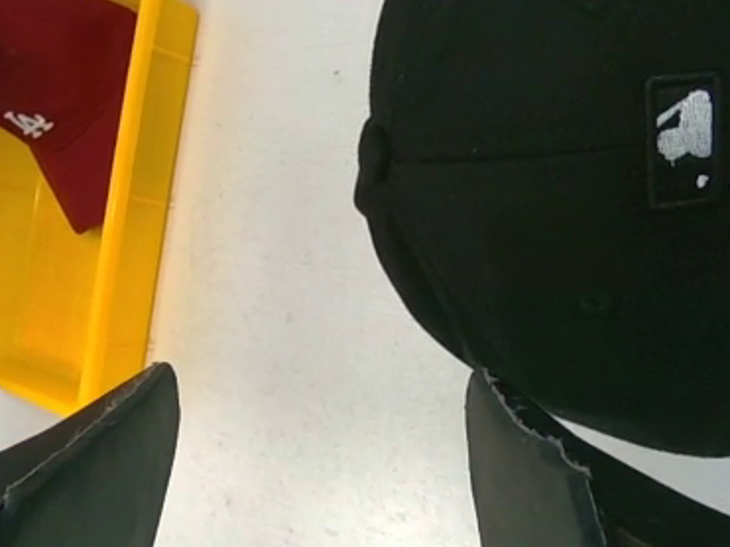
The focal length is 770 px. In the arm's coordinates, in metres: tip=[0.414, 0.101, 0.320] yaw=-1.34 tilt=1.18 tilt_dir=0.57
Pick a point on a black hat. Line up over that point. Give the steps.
Black hat: at (630, 187)
Where the gripper would land: (718, 415)
Offset right in the picture ≈ 0.042 m, after correcting for the viewing angle (in raw pixels, the point is left of the landing spot)
Offset up in the picture ≈ 0.048 m
Picture right, in the arm's axes = (cos(yaw), sin(yaw)) = (cos(-1.34), sin(-1.34)) = (0.229, -0.973)
Picture up, in the arm's axes = (-sin(yaw), cos(yaw)) = (0.973, 0.229)
Move = offset right × picture right + offset up × picture up = 0.042 × (0.229, -0.973) + 0.048 × (0.973, 0.229) = (0.056, -0.030) m
Target = tip + move = (0.414, 0.101) + (0.056, -0.030) = (0.470, 0.071) m
Distance to move = √(0.056² + (-0.030)²) = 0.064 m
Lined up before moving (within 0.02 m)? 0.064 ≥ 0.02, so no
